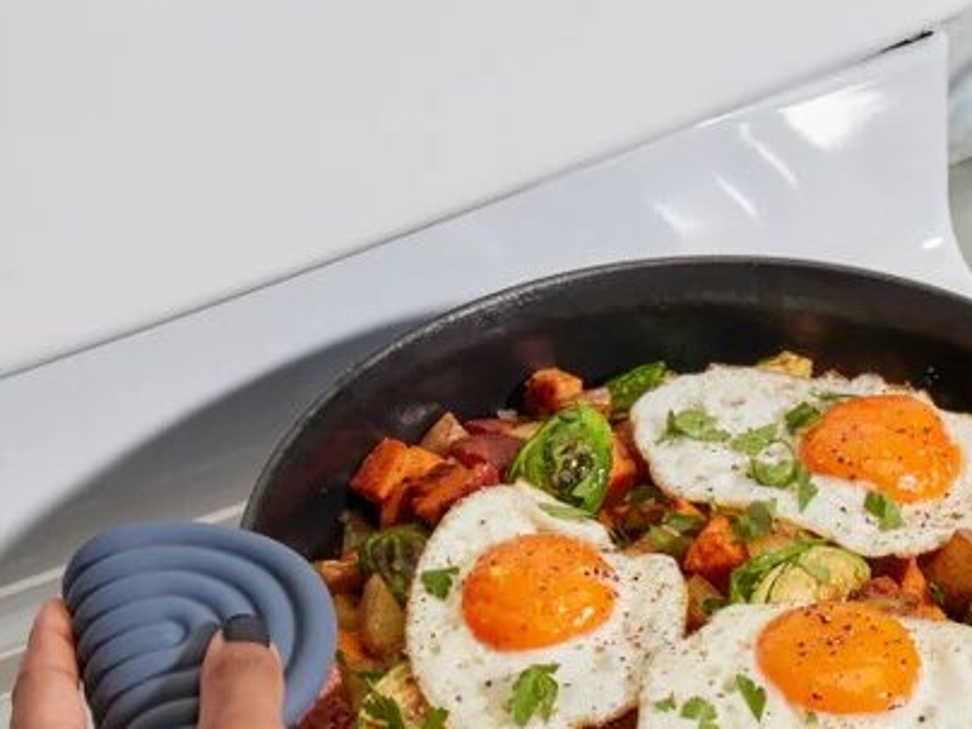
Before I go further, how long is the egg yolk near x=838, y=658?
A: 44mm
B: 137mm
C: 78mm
A: 44mm
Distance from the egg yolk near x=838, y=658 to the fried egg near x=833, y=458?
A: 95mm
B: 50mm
A: 95mm
